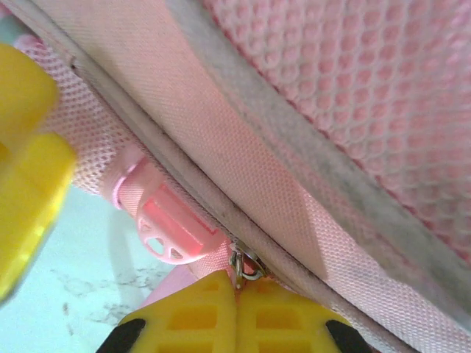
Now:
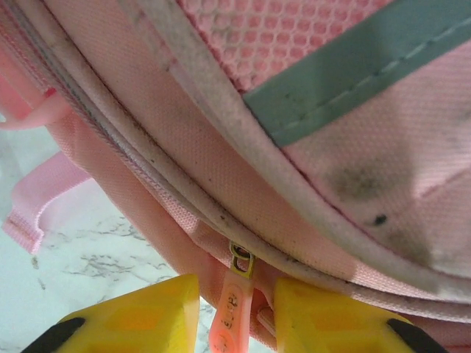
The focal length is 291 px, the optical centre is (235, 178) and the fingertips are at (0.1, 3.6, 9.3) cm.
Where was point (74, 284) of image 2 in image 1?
[97, 333]
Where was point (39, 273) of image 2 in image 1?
[68, 318]
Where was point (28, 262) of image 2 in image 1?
[60, 308]
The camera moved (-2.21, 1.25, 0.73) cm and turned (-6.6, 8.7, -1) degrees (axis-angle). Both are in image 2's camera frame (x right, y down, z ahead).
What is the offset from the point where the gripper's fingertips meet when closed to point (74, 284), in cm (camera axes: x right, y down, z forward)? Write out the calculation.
Match in image 1: (97, 333)
Lens distortion: small
Without the rotation = (97, 333) rotated by (6.6, -8.7, 1) degrees = (45, 301)
Disparity in x = 45 - 74 = -29 px
Pixels from centre = 45 - 235 = -190 px
Depth = (focal length * move right - pixels from centre * move ahead) / disparity = (291 * (-2.21) - (-190) * 0.73) / (-29) = (-643.11 - (-138.7)) / (-29) = -504.41 / (-29) = 17.4 cm
Right of the camera = (x - centre x) * depth / focal length = (74 - 235) * 17.4 / 291 = -9.6 cm
Down from the camera = (y - centre y) * depth / focal length = (284 - 178) * 17.4 / 291 = 6.3 cm
From the fingertips = (right, down, depth) - fingertips = (-9.6, 6.3, 17.4) - (0.1, 3.6, 9.3) = (-9.7, 2.7, 8.1) cm
Between the fingers? no
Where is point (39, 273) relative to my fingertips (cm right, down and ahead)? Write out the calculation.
Match in image 1: (68, 318)
Lens distortion: small
Without the rotation = (68, 318) rotated by (6.6, -8.7, 1) degrees = (11, 287)
Disparity in x = 11 - 39 = -28 px
Pixels from centre = 11 - 235 = -224 px
Depth = (focal length * move right - pixels from centre * move ahead) / disparity = (291 * (-2.21) - (-224) * 0.73) / (-28) = (-643.11 - (-163.52)) / (-28) = -479.59 / (-28) = 17.1 cm
Right of the camera: about -11.7 cm
Down from the camera: about 5.6 cm
From the fingertips = (right, down, depth) - fingertips = (-11.7, 5.6, 17.1) - (0.1, 3.6, 9.3) = (-11.8, 2.0, 7.8) cm
Between the fingers? no
